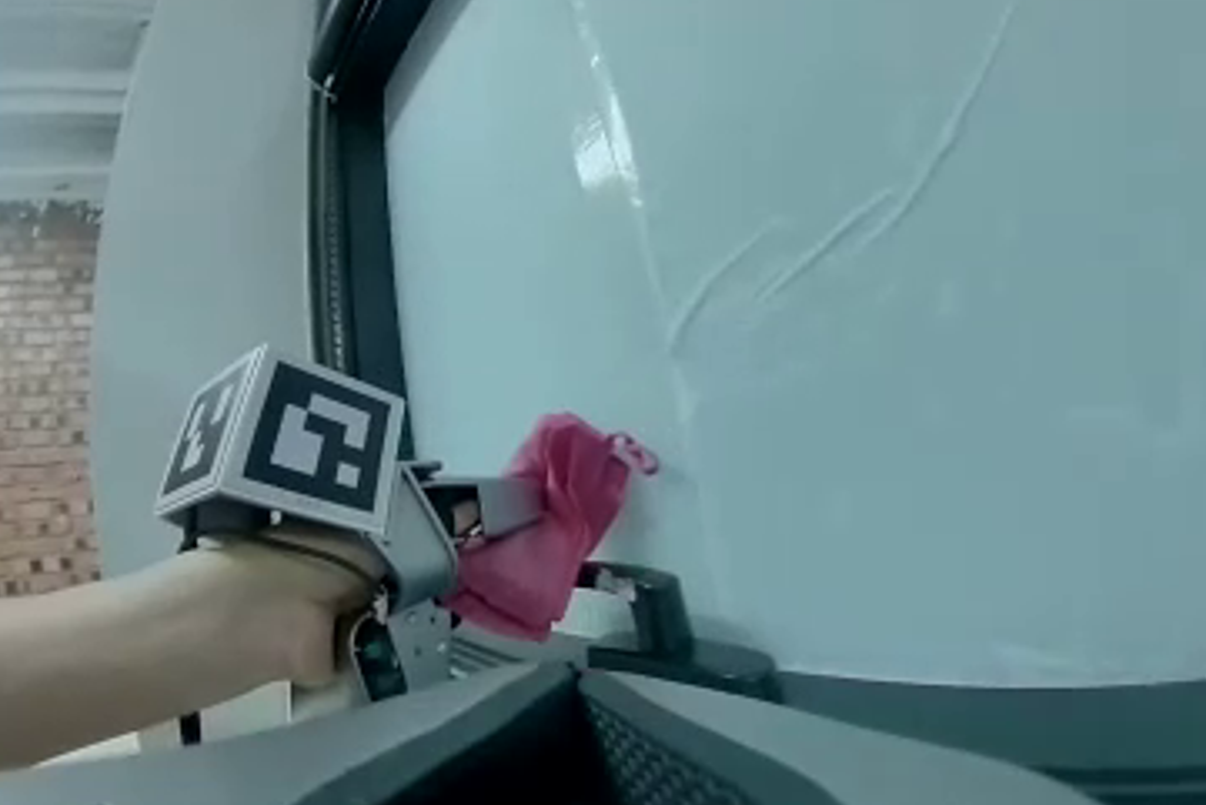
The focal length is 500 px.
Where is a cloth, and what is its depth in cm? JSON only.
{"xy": [552, 482], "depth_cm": 30.0}
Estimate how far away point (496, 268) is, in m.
0.428
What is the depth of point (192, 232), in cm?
54.1
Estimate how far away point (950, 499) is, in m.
0.174
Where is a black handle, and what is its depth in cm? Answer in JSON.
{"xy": [673, 616], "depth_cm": 25.0}
